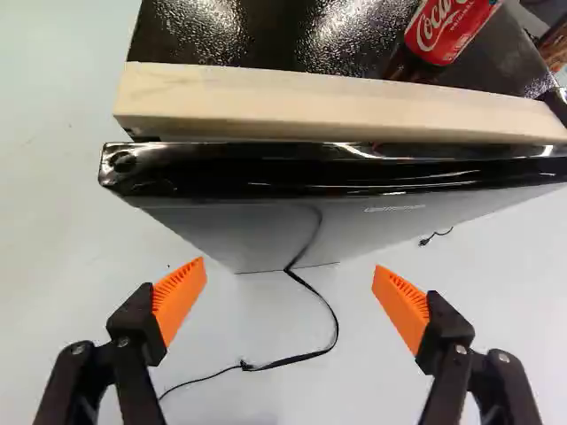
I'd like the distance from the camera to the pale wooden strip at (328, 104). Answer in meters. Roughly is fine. 0.18 metres
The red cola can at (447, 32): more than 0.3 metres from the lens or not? no
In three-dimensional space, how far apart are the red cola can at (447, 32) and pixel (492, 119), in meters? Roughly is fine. 0.09 metres
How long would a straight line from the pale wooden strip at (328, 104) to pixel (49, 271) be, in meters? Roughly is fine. 1.13 metres
